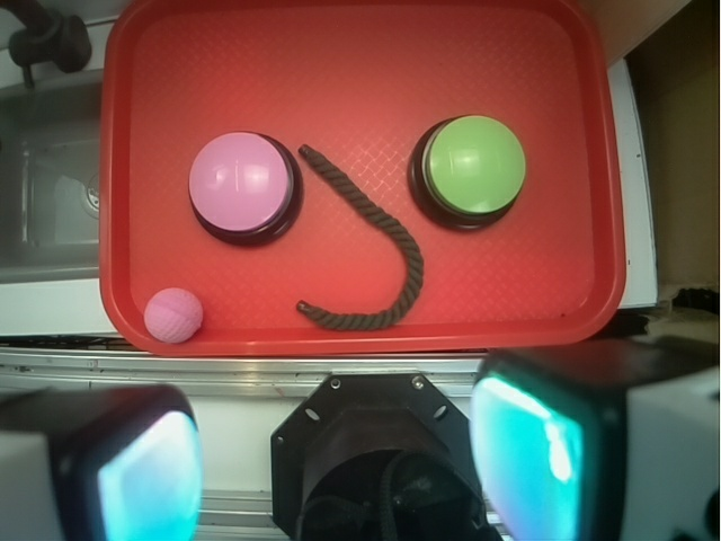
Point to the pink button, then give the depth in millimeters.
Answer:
[239, 182], 262 millimeters

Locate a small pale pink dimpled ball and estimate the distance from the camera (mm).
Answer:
[174, 315], 267 mm

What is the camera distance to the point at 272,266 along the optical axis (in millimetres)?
294

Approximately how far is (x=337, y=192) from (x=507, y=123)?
0.15m

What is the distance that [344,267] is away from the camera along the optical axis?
0.967 feet

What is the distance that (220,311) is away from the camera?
0.29 m

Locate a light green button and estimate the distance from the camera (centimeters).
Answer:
(473, 165), 26.4 centimeters

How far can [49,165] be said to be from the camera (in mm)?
305

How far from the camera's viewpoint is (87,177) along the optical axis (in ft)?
1.00

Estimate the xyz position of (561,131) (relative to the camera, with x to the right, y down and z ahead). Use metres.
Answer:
(0.186, -0.123, 0.303)

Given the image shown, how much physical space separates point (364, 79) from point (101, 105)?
0.712ft

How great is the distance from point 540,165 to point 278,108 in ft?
0.72

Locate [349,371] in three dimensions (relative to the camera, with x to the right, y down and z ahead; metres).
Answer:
(0.006, 0.073, 0.283)

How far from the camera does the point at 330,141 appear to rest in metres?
0.30

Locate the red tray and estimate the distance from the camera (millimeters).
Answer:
(362, 69), 303 millimeters

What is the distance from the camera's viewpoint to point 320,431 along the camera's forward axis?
26.2 centimetres

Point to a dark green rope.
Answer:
(414, 266)

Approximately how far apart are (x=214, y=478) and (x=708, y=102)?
0.51 meters

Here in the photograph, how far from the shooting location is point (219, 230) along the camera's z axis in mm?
273
